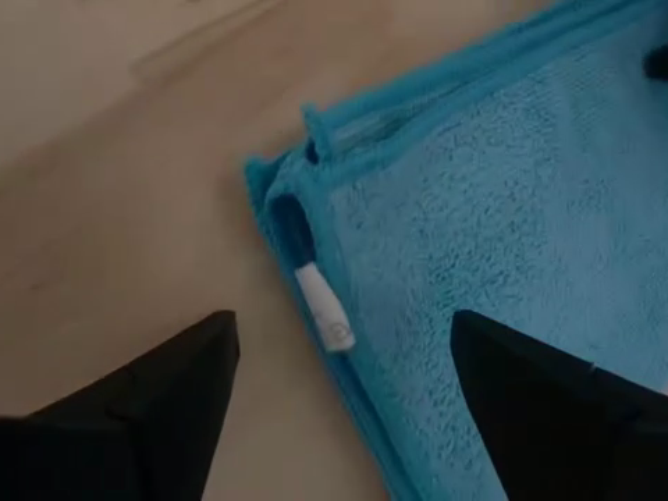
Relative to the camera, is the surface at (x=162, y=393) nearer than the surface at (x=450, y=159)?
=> yes
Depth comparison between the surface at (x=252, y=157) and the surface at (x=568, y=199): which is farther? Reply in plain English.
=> The surface at (x=568, y=199) is further away.
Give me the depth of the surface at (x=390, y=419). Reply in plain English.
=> I'd say 4.8 inches.
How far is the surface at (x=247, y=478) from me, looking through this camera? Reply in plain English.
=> I'd say 4.1 inches.
